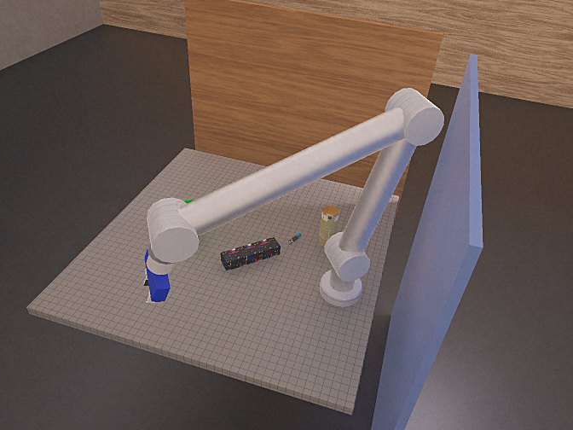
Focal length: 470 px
Say the depth of the can seen at (x=328, y=223). Roughly is fine. 5 feet
How far apart are the spot at (x=92, y=188) and the can seen at (x=328, y=223) in real space, point to point? Roughly is fine. 6 feet
What's the range from the camera to the spot at (x=92, y=188)? Roughly is fine. 9 feet
Taking depth into account, what's the distance between the spot at (x=354, y=275) and the box seen at (x=250, y=253)? Roughly is fine. 1 foot
Which is the far one, the spot at (x=564, y=332) or the spot at (x=270, y=250)? the spot at (x=564, y=332)
